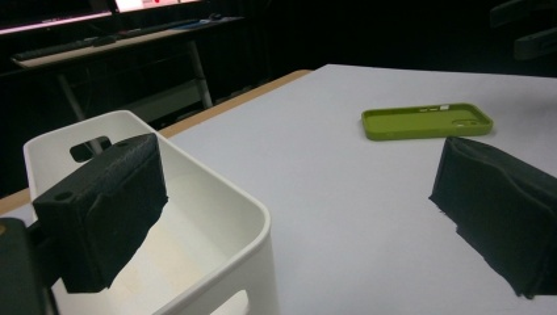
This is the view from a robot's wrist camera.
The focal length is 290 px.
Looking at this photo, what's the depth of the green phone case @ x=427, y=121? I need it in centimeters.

about 39.4 centimeters

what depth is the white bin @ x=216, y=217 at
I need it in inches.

about 8.1 inches

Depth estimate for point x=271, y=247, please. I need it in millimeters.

about 147 millimeters

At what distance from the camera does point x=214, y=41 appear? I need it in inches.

about 93.3 inches

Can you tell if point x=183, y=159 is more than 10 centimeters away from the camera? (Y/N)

Y

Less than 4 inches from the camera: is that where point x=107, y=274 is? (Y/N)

Y

